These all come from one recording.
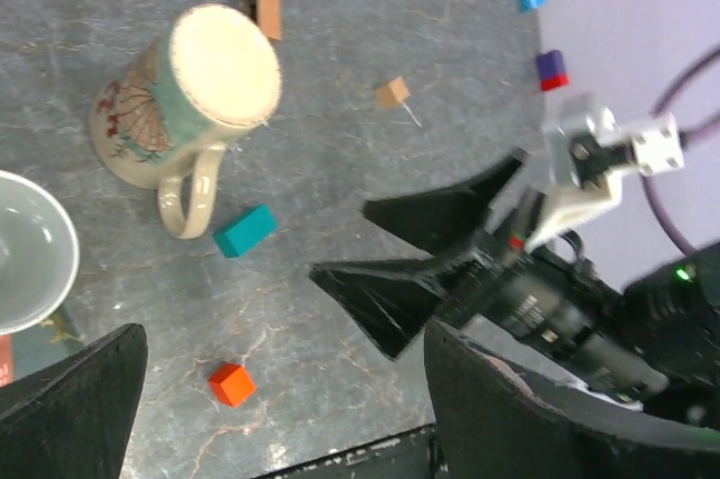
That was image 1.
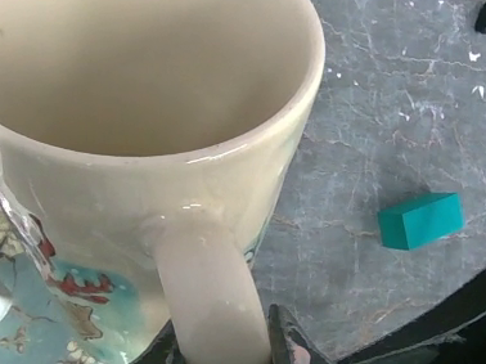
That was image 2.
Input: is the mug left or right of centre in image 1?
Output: Left
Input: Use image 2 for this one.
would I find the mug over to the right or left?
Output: Left
